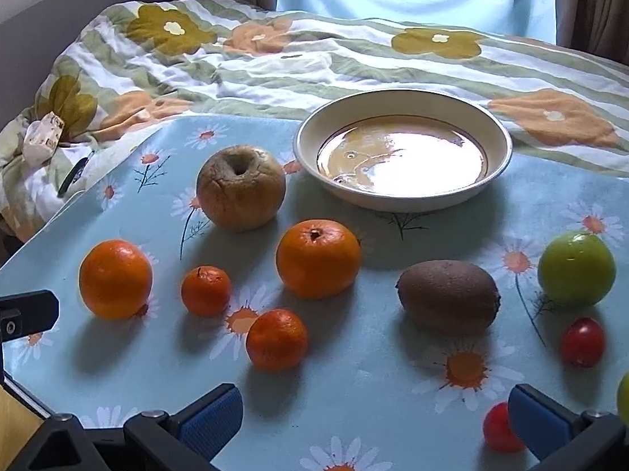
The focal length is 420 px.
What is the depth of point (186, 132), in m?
0.459
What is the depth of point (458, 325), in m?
0.257
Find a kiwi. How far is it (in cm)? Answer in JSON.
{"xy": [447, 296], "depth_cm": 25.6}
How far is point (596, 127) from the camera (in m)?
0.761
